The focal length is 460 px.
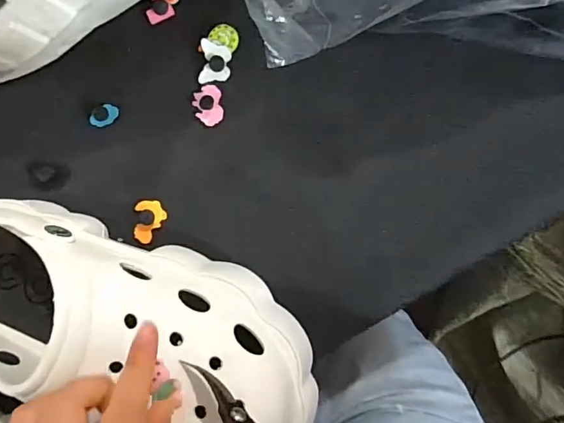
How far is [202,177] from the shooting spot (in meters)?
0.35

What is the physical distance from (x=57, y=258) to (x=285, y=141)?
177 millimetres

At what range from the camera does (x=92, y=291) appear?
0.839ft

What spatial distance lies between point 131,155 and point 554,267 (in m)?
0.51

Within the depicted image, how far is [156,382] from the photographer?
249 mm

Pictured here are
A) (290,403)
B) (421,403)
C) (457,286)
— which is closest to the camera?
(290,403)

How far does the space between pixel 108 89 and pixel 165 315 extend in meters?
0.19

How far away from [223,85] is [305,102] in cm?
6.4

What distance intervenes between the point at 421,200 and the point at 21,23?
29.9 cm

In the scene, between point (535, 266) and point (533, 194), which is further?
point (535, 266)

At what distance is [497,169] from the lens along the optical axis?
33.5 cm

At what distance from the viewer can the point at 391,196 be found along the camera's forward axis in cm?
34.1

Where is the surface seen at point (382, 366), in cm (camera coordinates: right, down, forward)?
(10.9, 16.8, 50.2)

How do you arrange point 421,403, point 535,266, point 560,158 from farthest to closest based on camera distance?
point 535,266
point 421,403
point 560,158

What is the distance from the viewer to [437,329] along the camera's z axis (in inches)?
26.43

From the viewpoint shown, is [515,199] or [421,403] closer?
[515,199]

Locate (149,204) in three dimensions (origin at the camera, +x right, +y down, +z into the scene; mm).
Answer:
(-101, -6, 343)

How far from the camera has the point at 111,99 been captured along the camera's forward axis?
35.5 centimetres

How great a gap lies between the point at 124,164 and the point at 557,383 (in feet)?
2.07

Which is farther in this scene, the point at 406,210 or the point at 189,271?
the point at 406,210

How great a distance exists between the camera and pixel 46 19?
29.5 cm

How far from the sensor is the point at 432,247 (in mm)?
335

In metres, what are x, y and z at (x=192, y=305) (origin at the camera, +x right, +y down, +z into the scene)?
(-0.054, 0.057, 0.275)
